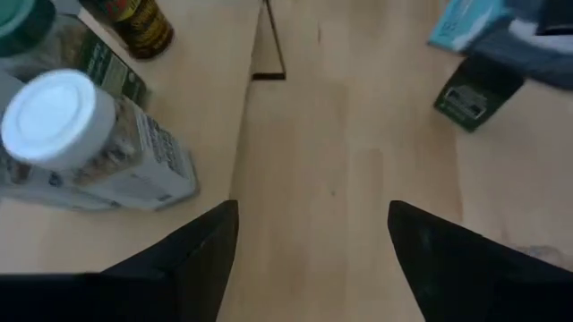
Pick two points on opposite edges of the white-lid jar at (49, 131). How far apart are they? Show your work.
True size ~ 4.3 cm
Edges: (24, 162), (91, 82)
Apparent size = sqrt((91 - 24)**2 + (162 - 82)**2) = 104 px
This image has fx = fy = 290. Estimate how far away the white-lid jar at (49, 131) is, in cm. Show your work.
Depth = focal length * true size / apparent size = 290 * 4.3 / 104 = 12.0 cm
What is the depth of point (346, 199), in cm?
33.9
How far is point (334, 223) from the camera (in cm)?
33.2
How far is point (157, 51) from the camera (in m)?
0.255
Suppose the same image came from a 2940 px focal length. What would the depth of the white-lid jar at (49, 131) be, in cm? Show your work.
Depth = focal length * true size / apparent size = 2940 * 4.3 / 104 = 121.6 cm
